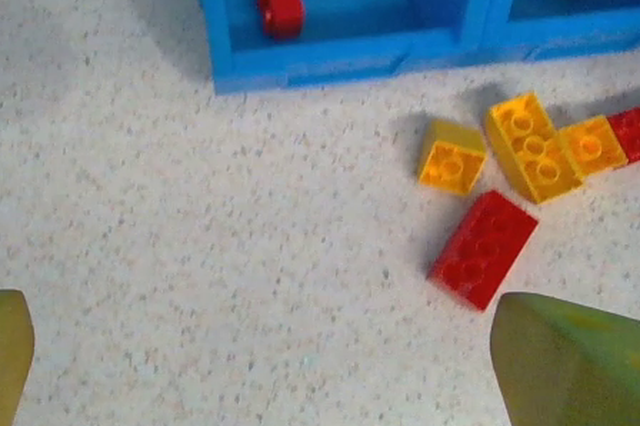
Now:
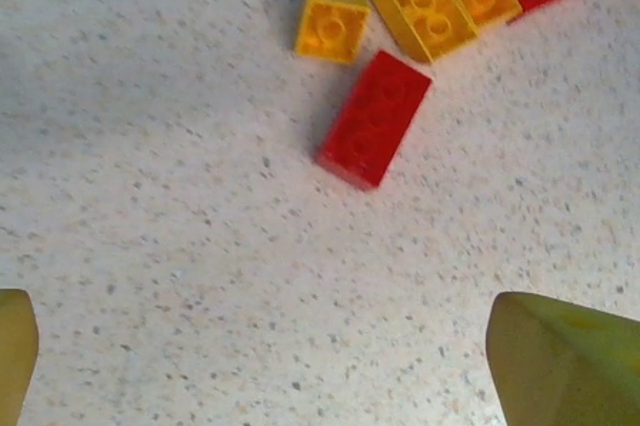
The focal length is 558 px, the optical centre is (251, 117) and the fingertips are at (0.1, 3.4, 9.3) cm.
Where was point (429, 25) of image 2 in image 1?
[539, 168]
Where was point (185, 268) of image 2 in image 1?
[311, 356]
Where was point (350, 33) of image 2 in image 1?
[467, 170]
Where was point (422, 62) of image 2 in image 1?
[530, 201]
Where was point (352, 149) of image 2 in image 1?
[461, 271]
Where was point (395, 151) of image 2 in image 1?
[500, 281]
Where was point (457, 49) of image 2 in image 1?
[563, 194]
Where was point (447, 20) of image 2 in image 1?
[556, 166]
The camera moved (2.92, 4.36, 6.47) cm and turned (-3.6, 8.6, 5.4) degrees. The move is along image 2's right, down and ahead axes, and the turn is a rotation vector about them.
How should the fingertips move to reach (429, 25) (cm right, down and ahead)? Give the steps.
In image 1: (539, 168)
Lens distortion: small
Without the rotation = (539, 168) rotated by (3.6, -8.6, -5.4) degrees = (441, 109)
Shift in y = 109 − 25 = 84 px
Pixels from centre = 109 − 117 = -8 px
Depth = (focal length × move down − pixels from centre × move ahead) / shift = (558 × 4.36 − (-8) × 6.47) / 84 = (2432.88 − (-51.76)) / 84 = 2484.64 / 84 = 29.6 cm
Right of the camera = (x − centre x) × depth / focal length = (429 − 251) × 29.6 / 558 = 9.4 cm
Down from the camera = (y − centre y) × depth / focal length = (25 − 117) × 29.6 / 558 = -4.9 cm
Offset = (right, down, depth) − fingertips = (9.4, -4.9, 29.6) − (0.1, 3.4, 9.3) = (9.3, -8.3, 20.3) cm
Between the fingers? no
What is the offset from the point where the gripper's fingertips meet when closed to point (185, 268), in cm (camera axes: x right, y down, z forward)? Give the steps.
In image 1: (311, 356)
Lens distortion: small
Without the rotation = (311, 356) rotated by (3.6, -8.6, -5.4) degrees = (247, 311)
Shift in x = 247 − 185 = 62 px
Pixels from centre = 247 − 251 = -4 px
Depth = (focal length × move right − pixels from centre × move ahead) / shift = (558 × 2.92 − (-4) × 6.47) / 62 = (1629.36 − (-25.88)) / 62 = 1655.24 / 62 = 26.7 cm
Right of the camera = (x − centre x) × depth / focal length = (185 − 251) × 26.7 / 558 = -3.2 cm
Down from the camera = (y − centre y) × depth / focal length = (268 − 117) × 26.7 / 558 = 7.2 cm
Offset = (right, down, depth) − fingertips = (-3.2, 7.2, 26.7) − (0.1, 3.4, 9.3) = (-3.3, 3.8, 17.4) cm
Between the fingers? no
